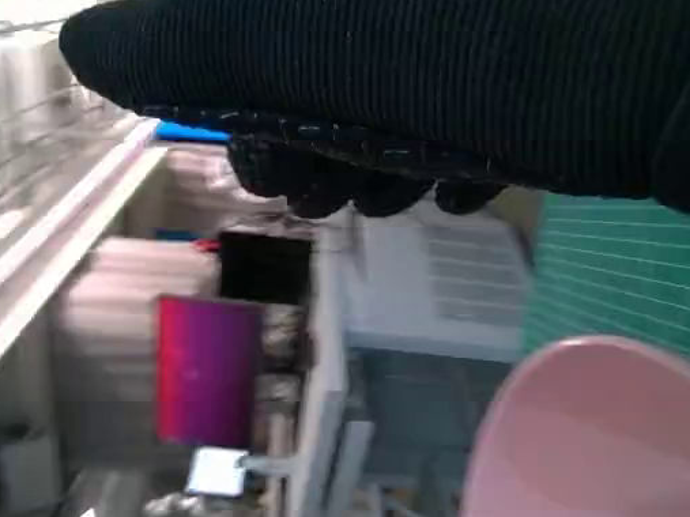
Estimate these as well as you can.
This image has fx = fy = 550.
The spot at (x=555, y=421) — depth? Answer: 9 in
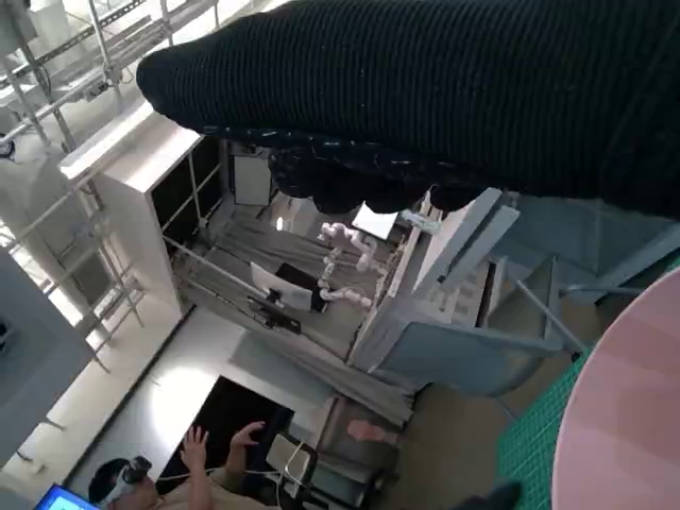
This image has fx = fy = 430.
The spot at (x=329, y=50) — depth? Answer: 3 in
